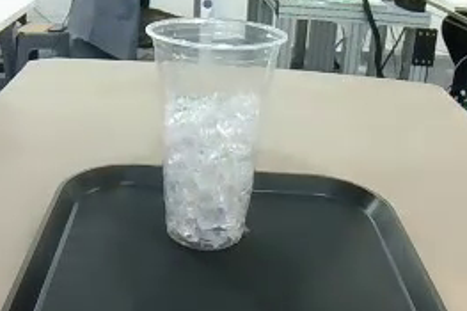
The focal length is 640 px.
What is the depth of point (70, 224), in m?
0.48
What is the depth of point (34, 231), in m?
0.47
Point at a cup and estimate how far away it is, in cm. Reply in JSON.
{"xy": [217, 64], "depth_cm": 37.6}
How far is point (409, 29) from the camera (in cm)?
226.3
